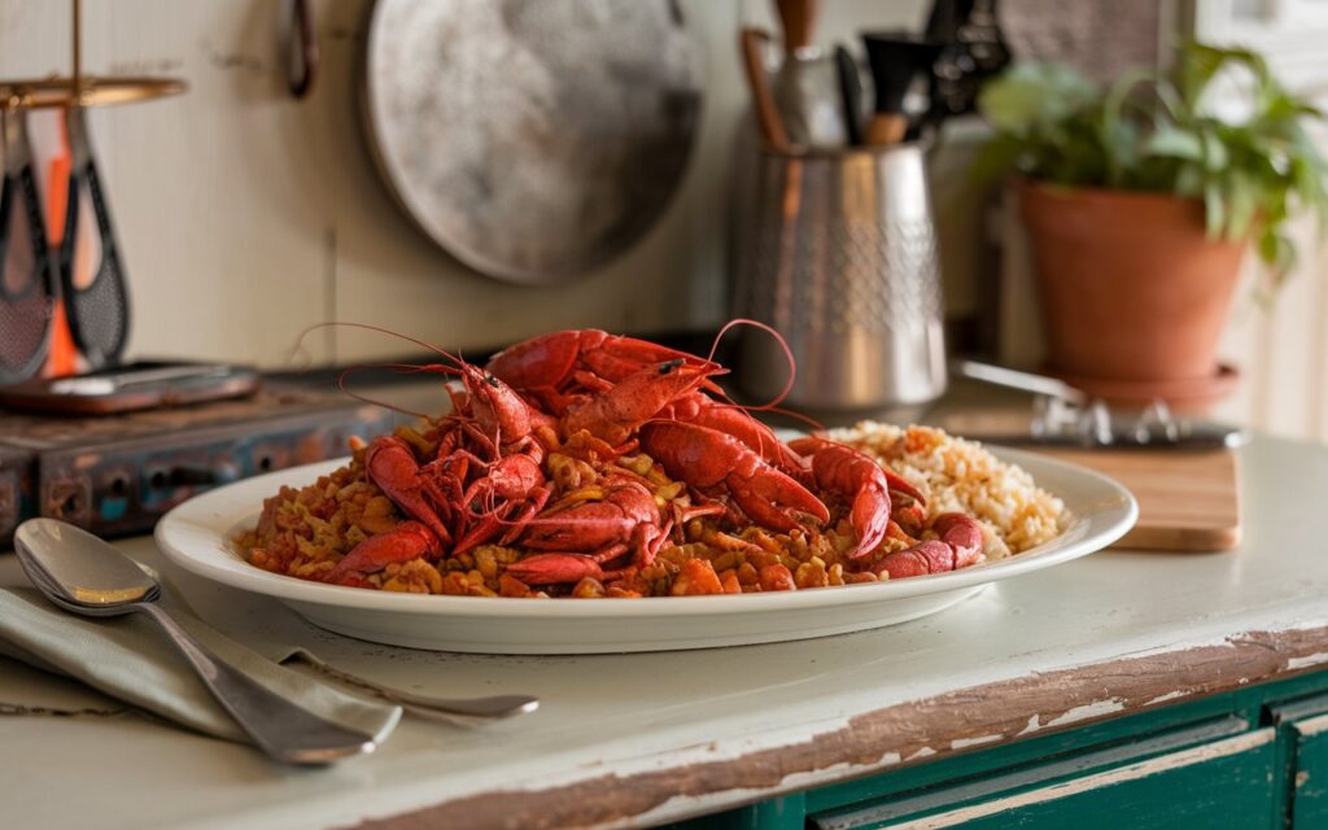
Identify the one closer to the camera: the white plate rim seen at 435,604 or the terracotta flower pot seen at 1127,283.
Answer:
The white plate rim
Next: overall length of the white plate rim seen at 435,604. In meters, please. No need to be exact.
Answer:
Around 0.4 m
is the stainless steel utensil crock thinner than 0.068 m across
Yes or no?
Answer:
No
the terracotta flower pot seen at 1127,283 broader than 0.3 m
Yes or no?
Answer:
No
